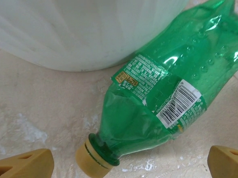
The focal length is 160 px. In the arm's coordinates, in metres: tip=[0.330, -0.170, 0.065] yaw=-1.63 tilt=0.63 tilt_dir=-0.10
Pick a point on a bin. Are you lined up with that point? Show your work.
Bin: at (80, 32)
Going straight down, the gripper lands at: (128, 150)
Error right in the image ≈ -0.025 m
Error up in the image ≈ 0.061 m
Image right, in the arm's axes = (cos(yaw), sin(yaw)) = (cos(-1.63), sin(-1.63)) = (-0.059, -0.998)
Image up, in the arm's axes = (-sin(yaw), cos(yaw)) = (0.998, -0.059)
Move = error right × image right + error up × image up = -0.025 × (-0.059, -0.998) + 0.061 × (0.998, -0.059) = (0.062, 0.021) m
New position = tip + move = (0.330, -0.170) + (0.062, 0.021) = (0.392, -0.149) m
Distance to move = √(0.062² + 0.021²) = 0.065 m
Lined up (within 0.02 m)? 0.065 ≥ 0.02, so no
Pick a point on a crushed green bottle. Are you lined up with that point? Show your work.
Crushed green bottle: at (170, 97)
Going straight down, the gripper lands at: (128, 150)
Error right in the image ≈ 0.027 m
Error up in the image ≈ 0.036 m
Image right, in the arm's axes = (cos(yaw), sin(yaw)) = (cos(-1.63), sin(-1.63)) = (-0.059, -0.998)
Image up, in the arm's axes = (-sin(yaw), cos(yaw)) = (0.998, -0.059)
Move = error right × image right + error up × image up = 0.027 × (-0.059, -0.998) + 0.036 × (0.998, -0.059) = (0.034, -0.029) m
New position = tip + move = (0.330, -0.170) + (0.034, -0.029) = (0.364, -0.199) m
Distance to move = √(0.034² + (-0.029)²) = 0.045 m
Lined up (within 0.02 m)? 0.045 ≥ 0.02, so no
